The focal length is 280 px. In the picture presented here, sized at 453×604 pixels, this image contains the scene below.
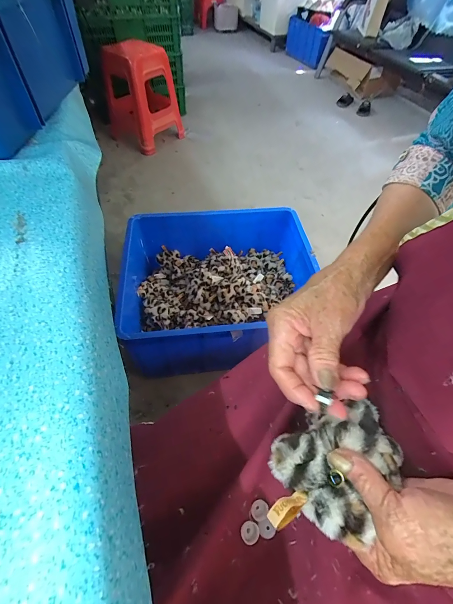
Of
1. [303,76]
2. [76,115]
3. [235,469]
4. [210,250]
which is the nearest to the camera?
[235,469]

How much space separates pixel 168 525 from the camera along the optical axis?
0.837 ft

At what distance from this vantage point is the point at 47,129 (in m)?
0.318

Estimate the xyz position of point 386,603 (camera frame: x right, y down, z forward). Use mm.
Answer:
(120, 227, 211)

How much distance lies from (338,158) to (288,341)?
1.819 meters

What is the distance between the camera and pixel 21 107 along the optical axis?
30.1 cm

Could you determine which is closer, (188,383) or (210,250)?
(188,383)

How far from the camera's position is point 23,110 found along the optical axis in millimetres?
305

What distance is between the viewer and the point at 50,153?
29.1cm

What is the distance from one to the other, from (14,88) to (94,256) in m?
0.210

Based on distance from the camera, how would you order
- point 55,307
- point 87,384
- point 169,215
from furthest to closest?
point 169,215 > point 55,307 > point 87,384

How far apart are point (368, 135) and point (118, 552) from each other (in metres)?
2.131

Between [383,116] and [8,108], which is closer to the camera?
[8,108]

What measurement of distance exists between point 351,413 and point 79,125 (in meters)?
0.462

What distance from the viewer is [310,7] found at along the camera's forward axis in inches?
78.69

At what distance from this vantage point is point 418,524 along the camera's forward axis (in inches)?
6.53

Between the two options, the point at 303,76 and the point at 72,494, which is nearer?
the point at 72,494

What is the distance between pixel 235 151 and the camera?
1759mm

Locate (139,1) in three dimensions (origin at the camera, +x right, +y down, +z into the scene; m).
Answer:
(-0.354, -1.218, 1.134)

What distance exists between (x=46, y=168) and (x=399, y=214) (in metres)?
0.349

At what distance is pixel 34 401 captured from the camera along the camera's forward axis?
0.503 ft

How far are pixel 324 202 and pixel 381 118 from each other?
2.716 feet

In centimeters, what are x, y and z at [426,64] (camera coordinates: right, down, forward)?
(114.8, -136.0, 160.2)
